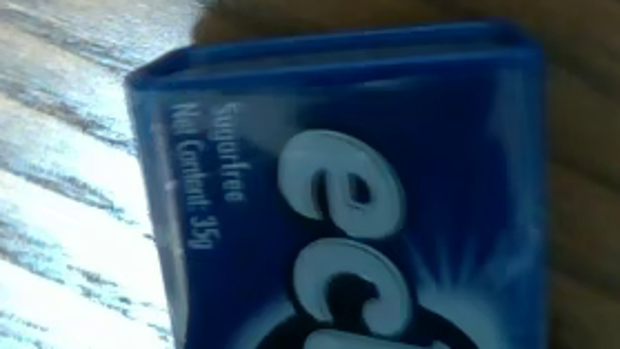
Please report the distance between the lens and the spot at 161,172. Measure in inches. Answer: Depth: 2.9 inches.
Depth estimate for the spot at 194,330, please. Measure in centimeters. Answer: It's roughly 7.7 centimeters from the lens.
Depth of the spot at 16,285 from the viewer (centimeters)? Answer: Around 10.2 centimeters.
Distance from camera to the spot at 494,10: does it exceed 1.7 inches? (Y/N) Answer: Y.
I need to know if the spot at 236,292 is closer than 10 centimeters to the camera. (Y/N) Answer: Y.
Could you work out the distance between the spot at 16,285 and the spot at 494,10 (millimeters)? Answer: ~73 millimeters
